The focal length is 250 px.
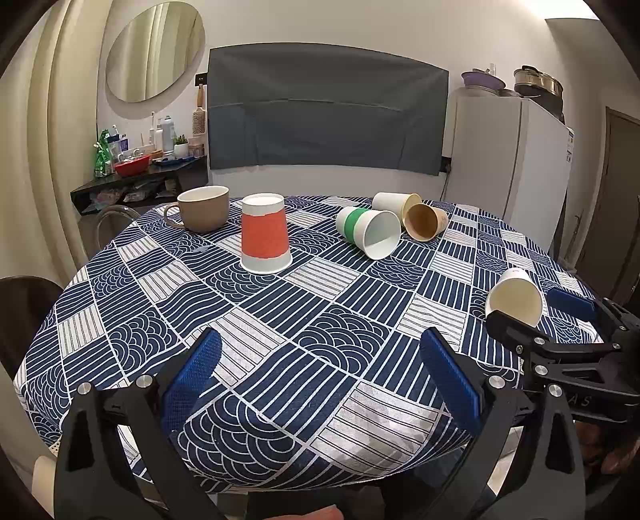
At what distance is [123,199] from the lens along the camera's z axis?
0.770 m

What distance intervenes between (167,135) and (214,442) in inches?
47.55

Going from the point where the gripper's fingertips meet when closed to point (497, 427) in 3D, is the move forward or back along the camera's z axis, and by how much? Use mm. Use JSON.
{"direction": "back", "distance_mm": 87}

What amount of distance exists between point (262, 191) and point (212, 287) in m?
0.923

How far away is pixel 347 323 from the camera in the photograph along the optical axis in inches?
9.67

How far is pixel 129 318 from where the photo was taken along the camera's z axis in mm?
217

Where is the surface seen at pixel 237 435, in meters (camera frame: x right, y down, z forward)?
(-0.058, 0.124, 0.136)

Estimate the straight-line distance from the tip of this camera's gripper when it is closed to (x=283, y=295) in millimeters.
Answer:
156

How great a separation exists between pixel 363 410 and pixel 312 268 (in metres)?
0.206

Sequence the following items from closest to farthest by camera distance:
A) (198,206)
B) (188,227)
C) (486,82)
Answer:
(198,206) → (188,227) → (486,82)

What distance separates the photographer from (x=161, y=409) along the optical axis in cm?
5.7

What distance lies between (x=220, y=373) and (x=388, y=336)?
16.3 cm

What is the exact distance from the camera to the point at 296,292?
288 millimetres

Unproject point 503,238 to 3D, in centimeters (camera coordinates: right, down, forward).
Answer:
(46.8, -5.6, 49.7)

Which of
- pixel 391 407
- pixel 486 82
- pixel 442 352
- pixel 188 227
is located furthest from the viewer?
pixel 486 82

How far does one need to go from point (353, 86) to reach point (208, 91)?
65.8 cm

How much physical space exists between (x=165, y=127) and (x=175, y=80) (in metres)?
0.238

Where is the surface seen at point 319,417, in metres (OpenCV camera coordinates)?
(0.000, 0.116, 0.157)

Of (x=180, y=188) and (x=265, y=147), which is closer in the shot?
(x=180, y=188)

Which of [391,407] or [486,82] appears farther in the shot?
[486,82]

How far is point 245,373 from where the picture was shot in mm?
187

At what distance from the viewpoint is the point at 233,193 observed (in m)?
1.110

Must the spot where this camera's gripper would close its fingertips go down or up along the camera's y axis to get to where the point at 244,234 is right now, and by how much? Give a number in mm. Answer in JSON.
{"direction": "up", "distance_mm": 68}

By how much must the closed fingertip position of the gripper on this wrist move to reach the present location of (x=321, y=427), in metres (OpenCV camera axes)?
(0.002, 0.086, 0.019)

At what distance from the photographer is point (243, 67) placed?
807mm

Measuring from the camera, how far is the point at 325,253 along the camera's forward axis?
0.374 m
